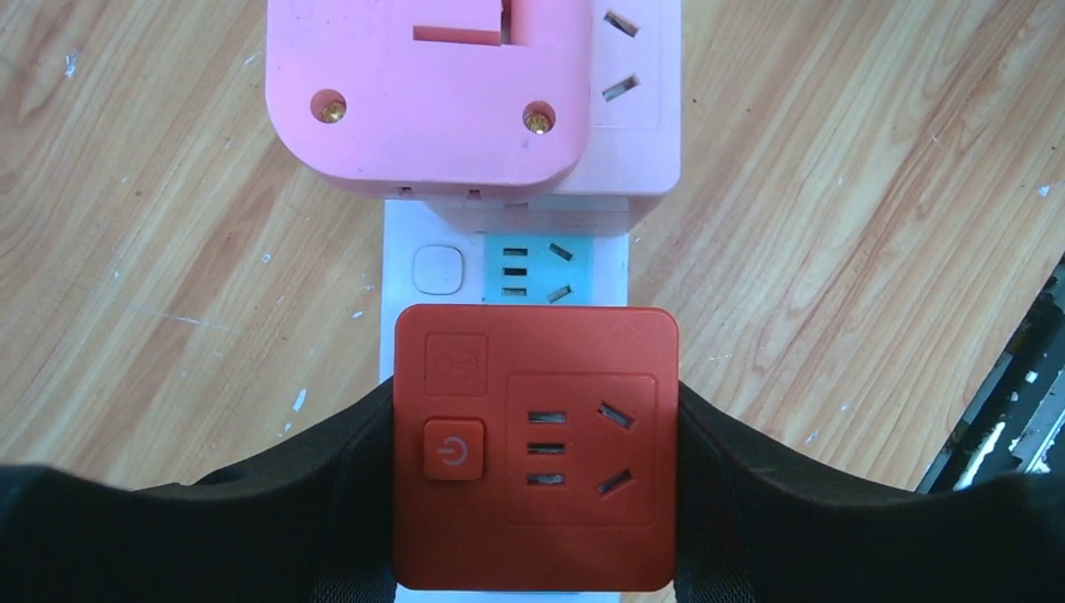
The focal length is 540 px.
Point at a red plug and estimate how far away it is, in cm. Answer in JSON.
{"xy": [534, 496], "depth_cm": 11.0}
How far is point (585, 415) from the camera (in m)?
0.11
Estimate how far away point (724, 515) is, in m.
0.09
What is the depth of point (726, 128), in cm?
20.1
